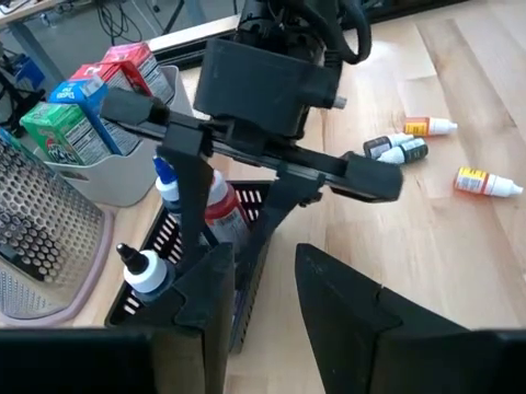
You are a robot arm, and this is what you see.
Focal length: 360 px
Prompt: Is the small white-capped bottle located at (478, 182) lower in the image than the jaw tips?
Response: Nope

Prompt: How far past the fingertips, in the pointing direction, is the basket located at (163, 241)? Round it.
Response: 21 cm

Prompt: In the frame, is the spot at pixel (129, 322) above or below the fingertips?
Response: Below

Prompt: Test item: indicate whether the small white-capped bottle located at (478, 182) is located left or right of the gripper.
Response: Right

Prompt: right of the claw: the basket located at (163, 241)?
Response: Nope

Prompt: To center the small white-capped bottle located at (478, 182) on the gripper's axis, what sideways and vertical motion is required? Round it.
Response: Right: 20 cm, down: 3 cm

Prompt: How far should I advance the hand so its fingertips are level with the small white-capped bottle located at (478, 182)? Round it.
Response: 19 cm

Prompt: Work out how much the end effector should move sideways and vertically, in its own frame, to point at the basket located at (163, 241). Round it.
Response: Left: 8 cm, down: 10 cm

